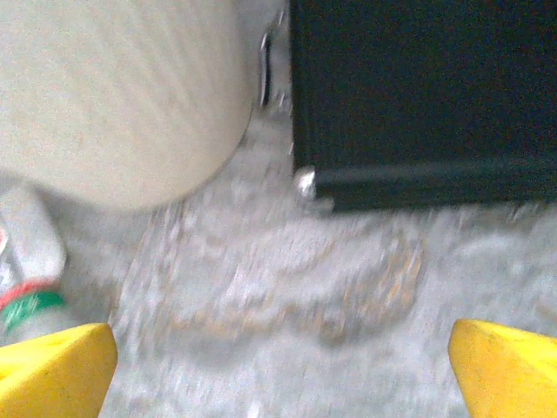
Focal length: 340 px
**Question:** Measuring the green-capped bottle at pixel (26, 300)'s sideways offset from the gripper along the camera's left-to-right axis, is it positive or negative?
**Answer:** negative

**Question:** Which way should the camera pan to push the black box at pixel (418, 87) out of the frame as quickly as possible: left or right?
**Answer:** left

